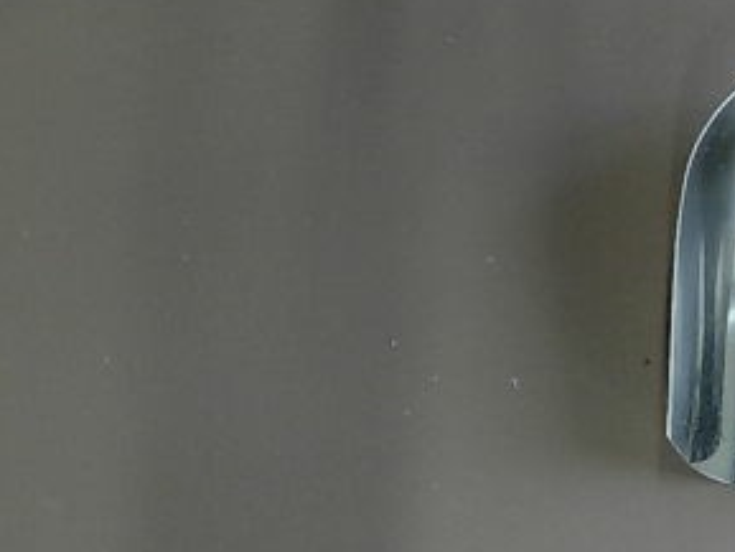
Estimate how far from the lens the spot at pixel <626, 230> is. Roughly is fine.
I'd estimate 39 cm.
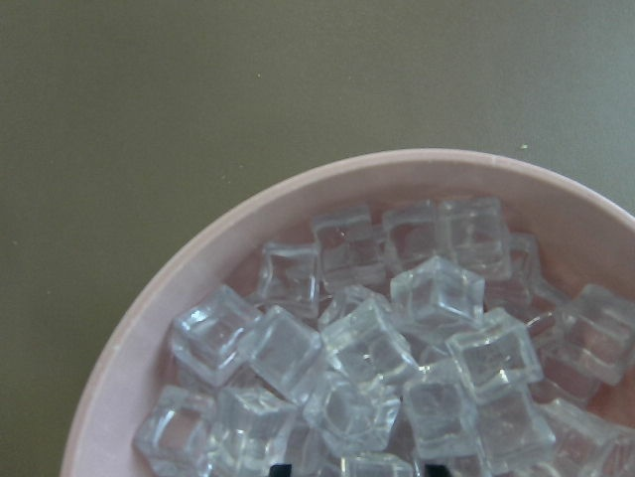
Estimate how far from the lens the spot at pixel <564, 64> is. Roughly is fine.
I'd estimate 24 cm.
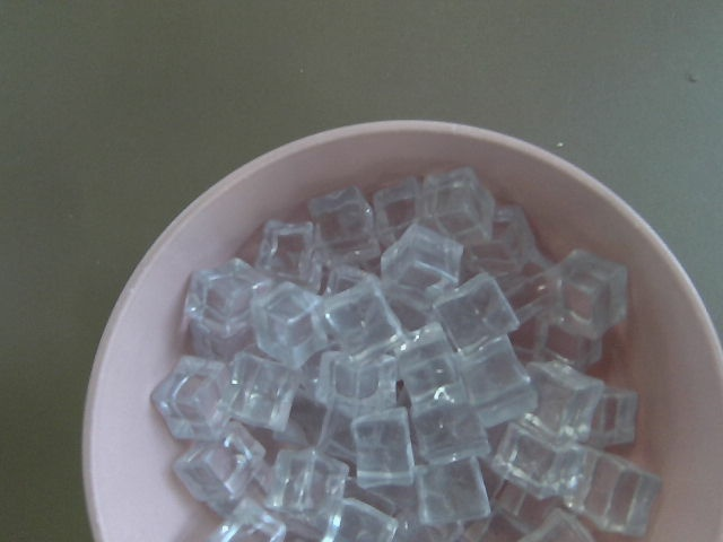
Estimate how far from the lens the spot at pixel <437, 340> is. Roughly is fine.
I'd estimate 19 cm.
